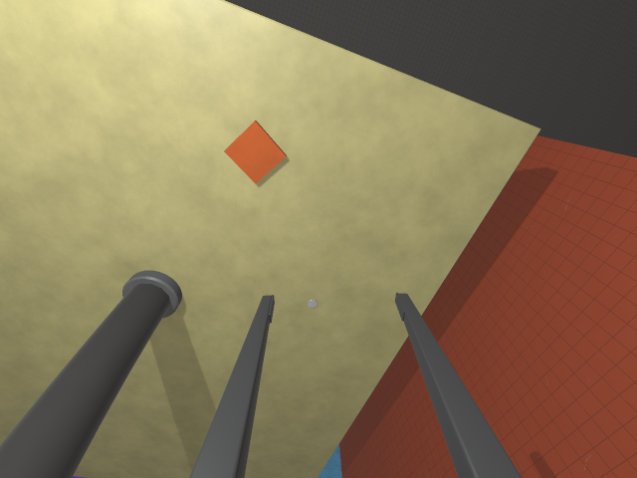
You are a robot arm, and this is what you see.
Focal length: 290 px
Input: I want to know how far the tile at (255, 152) is from the coin at (312, 303).
Output: 276 mm.
Input: Give the depth of the coin at (312, 303) relative to the camera.
Output: 526 mm.
Input: Find the distance between the tile at (255, 152) and the camera.
Output: 396 mm.
Input: Distance of point (187, 265) from the lens?
Output: 484 mm.
Input: How far off is point (558, 134) from whoever took this picture?
Output: 1195 mm.
Input: What depth does the camera see point (146, 404) at?
Output: 649 mm.
Input: Which object has the greater depth, point (368, 1) or point (350, 365)?
Output: Point (368, 1).
